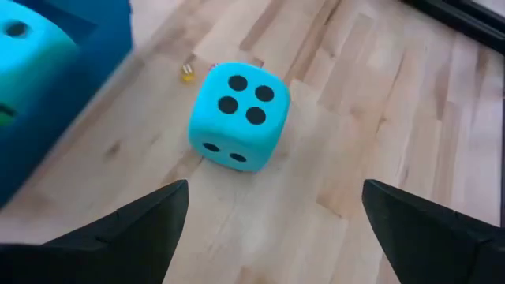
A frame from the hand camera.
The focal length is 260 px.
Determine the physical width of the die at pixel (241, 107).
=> Maybe 77 millimeters.
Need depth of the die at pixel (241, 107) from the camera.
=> It's about 220 millimeters away.
